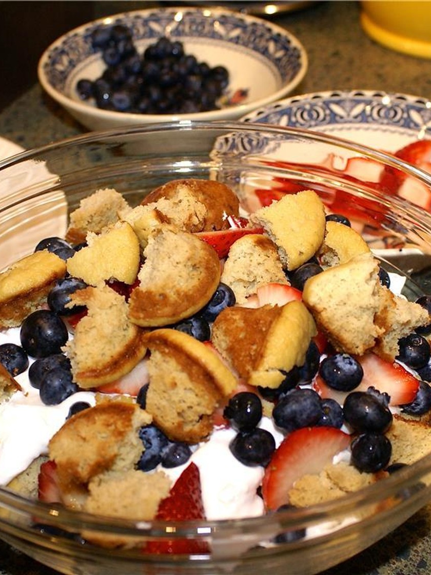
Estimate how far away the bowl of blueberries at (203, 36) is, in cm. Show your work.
Opposite edges: (38, 78), (308, 56)
Physical size ≈ 17.3 cm
Apparent size = √((308 − 38)² + (78 − 56)²) = 271 px
Focal length ≈ 890 px
Distance from the camera = focal length × physical size ÷ apparent size = 890 × 17.3 ÷ 271 = 56.8 cm
